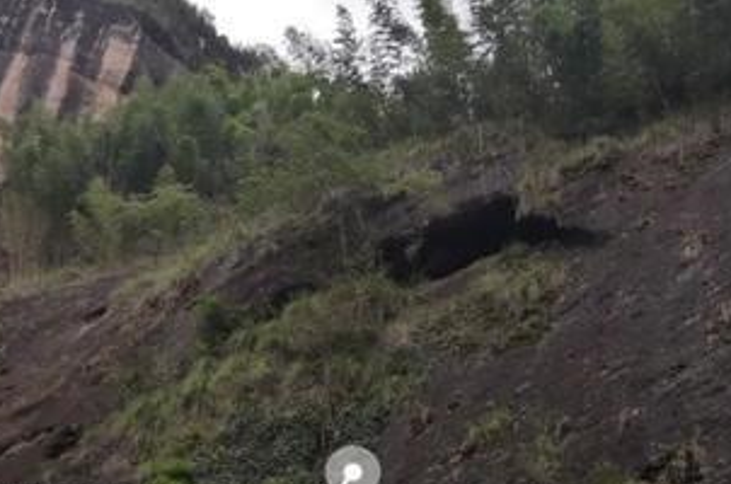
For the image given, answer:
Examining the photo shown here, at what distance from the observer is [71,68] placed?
1595 inches

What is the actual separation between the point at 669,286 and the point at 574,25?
22.0 feet

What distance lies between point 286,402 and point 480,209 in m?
4.15

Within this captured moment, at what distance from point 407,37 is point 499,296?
31.0 ft

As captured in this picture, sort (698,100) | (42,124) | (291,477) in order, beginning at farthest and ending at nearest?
1. (42,124)
2. (698,100)
3. (291,477)

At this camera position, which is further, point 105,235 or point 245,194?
point 105,235

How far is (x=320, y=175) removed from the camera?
66.4 feet

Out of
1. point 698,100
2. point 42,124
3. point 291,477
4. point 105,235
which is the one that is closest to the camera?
point 291,477

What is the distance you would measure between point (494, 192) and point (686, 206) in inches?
127

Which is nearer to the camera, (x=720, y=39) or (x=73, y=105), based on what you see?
(x=720, y=39)

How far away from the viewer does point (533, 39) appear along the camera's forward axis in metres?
22.1

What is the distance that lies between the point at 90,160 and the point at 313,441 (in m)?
19.4

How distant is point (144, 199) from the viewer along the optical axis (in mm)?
31254

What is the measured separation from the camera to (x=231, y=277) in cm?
2039

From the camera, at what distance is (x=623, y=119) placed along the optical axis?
20.2 meters

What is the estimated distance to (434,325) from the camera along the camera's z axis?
1687 centimetres

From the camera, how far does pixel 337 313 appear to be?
17.6 metres

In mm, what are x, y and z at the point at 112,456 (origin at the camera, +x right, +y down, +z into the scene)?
(-3077, 2607, 17215)

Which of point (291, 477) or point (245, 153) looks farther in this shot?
point (245, 153)

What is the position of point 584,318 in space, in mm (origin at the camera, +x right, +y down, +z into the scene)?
(2340, 815, 15132)

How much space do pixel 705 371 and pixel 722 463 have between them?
59.9 inches

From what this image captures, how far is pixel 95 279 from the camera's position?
26.0 meters

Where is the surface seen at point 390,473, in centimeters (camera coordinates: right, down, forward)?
(25, 232, 1416)
